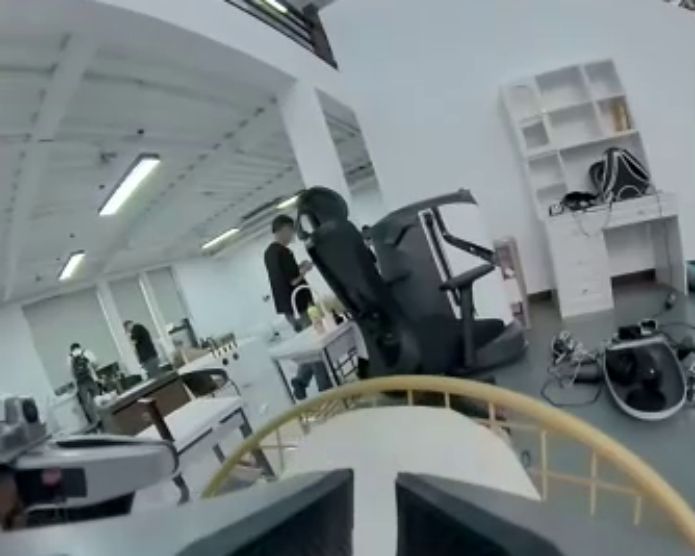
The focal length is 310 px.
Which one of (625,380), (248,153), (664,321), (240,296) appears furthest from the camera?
(240,296)

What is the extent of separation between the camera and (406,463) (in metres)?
0.222

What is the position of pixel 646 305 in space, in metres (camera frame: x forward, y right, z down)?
(1.541, 1.966, 0.119)

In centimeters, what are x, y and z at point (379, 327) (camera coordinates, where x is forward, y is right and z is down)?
(113.1, 11.7, 18.2)

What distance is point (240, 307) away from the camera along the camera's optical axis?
600.6cm

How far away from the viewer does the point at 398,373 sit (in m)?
1.027

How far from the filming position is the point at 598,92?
1816 millimetres

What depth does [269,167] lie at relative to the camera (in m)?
4.147

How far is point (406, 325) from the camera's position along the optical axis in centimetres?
102.8

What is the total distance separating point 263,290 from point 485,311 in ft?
15.387

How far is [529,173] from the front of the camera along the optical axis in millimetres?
2138

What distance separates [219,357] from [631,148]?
15.708 feet

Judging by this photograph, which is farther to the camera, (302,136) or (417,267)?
(302,136)

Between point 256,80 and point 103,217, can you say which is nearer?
point 256,80

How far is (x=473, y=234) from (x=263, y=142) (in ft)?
8.668

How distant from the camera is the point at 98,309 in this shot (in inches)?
194.81

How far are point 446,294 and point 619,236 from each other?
178.7cm

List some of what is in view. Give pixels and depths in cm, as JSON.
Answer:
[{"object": "cushion", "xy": [404, 448], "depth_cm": 23.4}]
